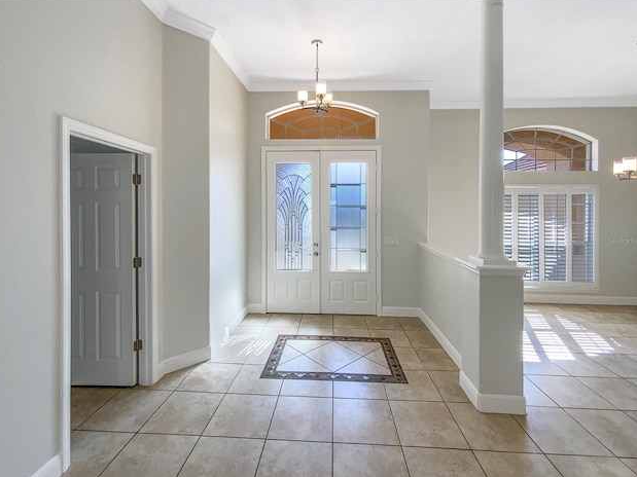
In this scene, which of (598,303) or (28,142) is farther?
(598,303)

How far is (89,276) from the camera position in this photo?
119 inches

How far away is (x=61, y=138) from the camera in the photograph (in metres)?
2.03

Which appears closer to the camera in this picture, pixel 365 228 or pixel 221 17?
pixel 221 17

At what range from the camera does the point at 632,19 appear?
337cm

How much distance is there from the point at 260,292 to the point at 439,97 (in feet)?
13.8

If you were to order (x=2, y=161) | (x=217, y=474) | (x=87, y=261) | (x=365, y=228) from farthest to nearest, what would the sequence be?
1. (x=365, y=228)
2. (x=87, y=261)
3. (x=217, y=474)
4. (x=2, y=161)

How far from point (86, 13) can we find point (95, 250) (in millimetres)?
1795

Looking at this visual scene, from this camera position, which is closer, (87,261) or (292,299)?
(87,261)

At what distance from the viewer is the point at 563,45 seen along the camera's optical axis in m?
3.92

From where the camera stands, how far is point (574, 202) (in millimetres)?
5878

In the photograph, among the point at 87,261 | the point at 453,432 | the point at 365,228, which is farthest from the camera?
the point at 365,228

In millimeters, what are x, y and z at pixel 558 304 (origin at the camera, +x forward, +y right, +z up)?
(5839, 4048, -1122)

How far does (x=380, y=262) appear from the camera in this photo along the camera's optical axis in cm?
512

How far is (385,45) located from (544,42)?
175cm

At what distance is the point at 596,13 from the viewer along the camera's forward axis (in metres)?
3.31

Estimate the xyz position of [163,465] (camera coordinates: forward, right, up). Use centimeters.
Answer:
(207, -94, -137)

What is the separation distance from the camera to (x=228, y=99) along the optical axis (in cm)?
419

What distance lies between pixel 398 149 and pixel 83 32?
3.91 meters

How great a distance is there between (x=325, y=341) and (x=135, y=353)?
202 centimetres

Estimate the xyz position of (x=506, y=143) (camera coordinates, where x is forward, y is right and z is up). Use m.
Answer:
(6.09, 3.30, 1.67)

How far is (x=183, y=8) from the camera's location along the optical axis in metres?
3.16

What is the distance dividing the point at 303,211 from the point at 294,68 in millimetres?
1934
